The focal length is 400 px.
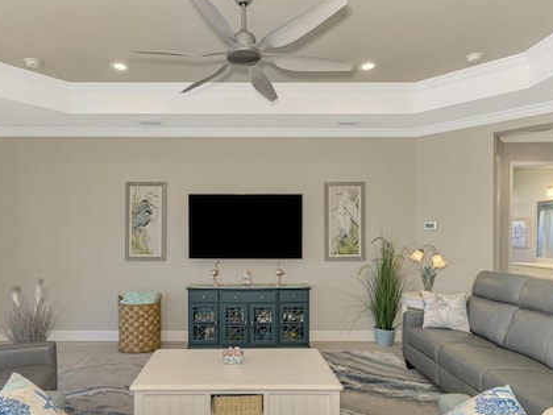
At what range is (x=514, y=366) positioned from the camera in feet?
9.38

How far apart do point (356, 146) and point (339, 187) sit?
1.81 ft

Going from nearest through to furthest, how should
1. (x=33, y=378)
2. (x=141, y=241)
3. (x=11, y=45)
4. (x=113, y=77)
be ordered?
1. (x=33, y=378)
2. (x=11, y=45)
3. (x=113, y=77)
4. (x=141, y=241)

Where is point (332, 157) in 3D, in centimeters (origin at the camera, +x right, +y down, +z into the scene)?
(68, -61, 521)

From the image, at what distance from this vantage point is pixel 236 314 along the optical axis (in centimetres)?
461

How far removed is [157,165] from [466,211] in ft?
12.1

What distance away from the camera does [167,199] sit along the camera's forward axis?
4.94 meters

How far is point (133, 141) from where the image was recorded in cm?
493

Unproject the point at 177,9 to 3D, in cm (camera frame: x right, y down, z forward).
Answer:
(-71, -139, 289)

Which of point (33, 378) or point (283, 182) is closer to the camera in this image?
point (33, 378)

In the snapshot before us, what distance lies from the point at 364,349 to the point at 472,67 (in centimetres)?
312

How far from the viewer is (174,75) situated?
4.05 meters

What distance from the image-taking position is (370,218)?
5.21 m

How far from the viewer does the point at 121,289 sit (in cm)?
481

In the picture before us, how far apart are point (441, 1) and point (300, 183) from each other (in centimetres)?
256

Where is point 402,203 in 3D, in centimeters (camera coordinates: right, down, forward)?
(154, -4, 526)

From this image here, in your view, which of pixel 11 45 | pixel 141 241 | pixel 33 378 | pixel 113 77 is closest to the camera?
pixel 33 378

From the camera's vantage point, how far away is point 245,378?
2.54 m

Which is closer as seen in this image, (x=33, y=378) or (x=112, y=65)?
(x=33, y=378)

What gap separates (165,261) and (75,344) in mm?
1453

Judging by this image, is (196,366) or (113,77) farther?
(113,77)

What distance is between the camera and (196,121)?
4668mm

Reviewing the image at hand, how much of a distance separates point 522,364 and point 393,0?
104 inches
